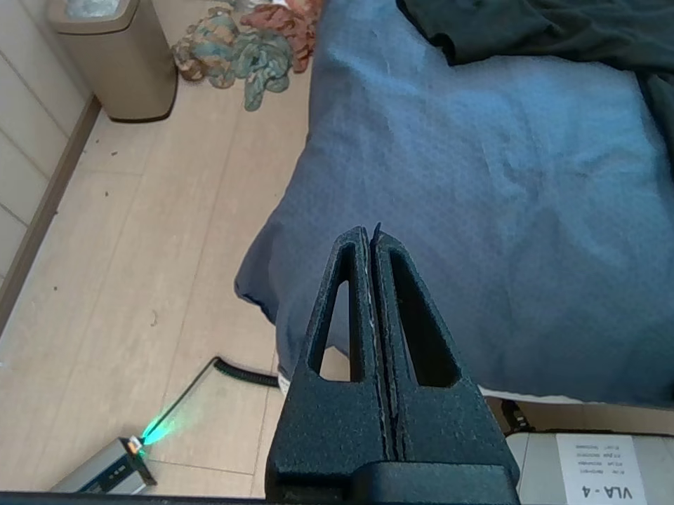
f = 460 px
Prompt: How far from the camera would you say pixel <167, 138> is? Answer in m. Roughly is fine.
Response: 1.21 meters

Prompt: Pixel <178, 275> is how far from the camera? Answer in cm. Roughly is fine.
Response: 106 centimeters

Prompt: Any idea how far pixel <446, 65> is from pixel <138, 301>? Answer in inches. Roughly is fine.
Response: 34 inches

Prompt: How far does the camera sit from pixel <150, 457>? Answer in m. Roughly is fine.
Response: 0.89 meters

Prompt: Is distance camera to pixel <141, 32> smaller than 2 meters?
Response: Yes

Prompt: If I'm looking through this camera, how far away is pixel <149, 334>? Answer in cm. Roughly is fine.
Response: 100 centimeters

